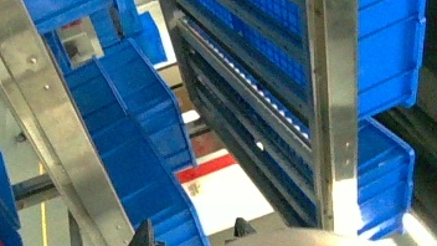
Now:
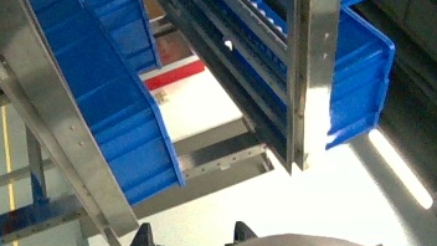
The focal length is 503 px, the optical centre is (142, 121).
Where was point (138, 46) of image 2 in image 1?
[175, 148]
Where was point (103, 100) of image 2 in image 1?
[145, 201]
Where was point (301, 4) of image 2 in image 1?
[321, 117]
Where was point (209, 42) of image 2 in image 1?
[241, 143]
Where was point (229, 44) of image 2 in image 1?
[259, 145]
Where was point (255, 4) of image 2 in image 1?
[282, 112]
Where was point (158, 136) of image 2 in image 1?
[195, 235]
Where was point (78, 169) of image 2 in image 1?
out of view
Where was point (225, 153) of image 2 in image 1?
out of view
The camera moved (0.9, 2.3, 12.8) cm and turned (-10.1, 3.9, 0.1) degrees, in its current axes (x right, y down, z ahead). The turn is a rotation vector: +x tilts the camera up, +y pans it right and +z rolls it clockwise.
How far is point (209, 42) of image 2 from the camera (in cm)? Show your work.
Same point in image 1: (241, 143)
Lens distortion: small
Corrected for the turn = (241, 143) rotated by (10.1, -3.9, -0.1) degrees = (206, 54)
Shift in y = 54 - 42 = 12 px
Pixels from centre = 54 - 121 = -67 px
Depth = (focal length × move down - pixels from centre × move ahead) / shift = (503 × 2.3 - (-67) × 12.8) / 12 = (1156.9 - (-857.6)) / 12 = 2014.5 / 12 = 167.9 cm
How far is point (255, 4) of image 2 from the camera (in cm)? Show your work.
Same point in image 1: (282, 112)
Lens distortion: small
Corrected for the turn = (282, 112) rotated by (10.1, -3.9, -0.1) degrees = (248, 23)
Shift in y = 23 - 4 = 19 px
Pixels from centre = 23 - 121 = -98 px
Depth = (focal length × move down - pixels from centre × move ahead) / shift = (503 × 2.3 - (-98) × 12.8) / 19 = (1156.9 - (-1254.4)) / 19 = 2411.3 / 19 = 126.9 cm
